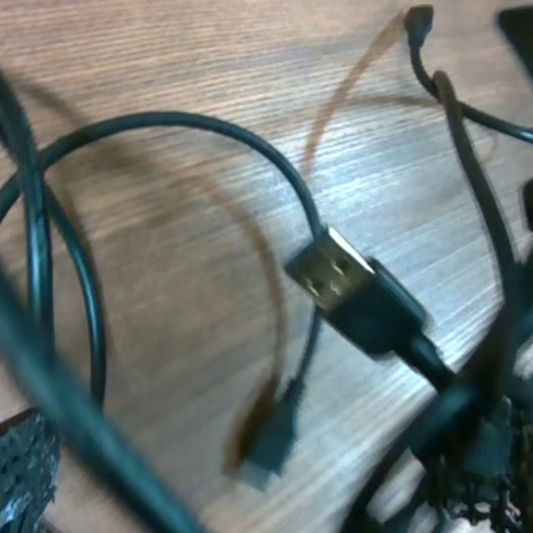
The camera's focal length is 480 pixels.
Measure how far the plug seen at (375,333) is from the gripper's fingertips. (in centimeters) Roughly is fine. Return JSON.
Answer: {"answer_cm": 6}
